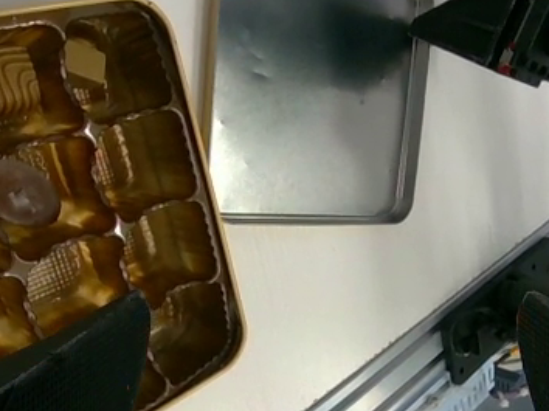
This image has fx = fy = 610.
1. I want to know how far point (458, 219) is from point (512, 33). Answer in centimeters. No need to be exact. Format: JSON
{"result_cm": 19}
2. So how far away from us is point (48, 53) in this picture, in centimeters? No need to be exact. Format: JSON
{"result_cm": 26}
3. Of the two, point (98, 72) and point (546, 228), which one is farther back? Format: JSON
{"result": "point (546, 228)"}
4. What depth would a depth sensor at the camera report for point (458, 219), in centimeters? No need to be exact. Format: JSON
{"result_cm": 52}
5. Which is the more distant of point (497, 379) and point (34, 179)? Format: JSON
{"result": "point (497, 379)"}
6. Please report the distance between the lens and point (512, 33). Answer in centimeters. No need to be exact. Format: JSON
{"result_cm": 38}
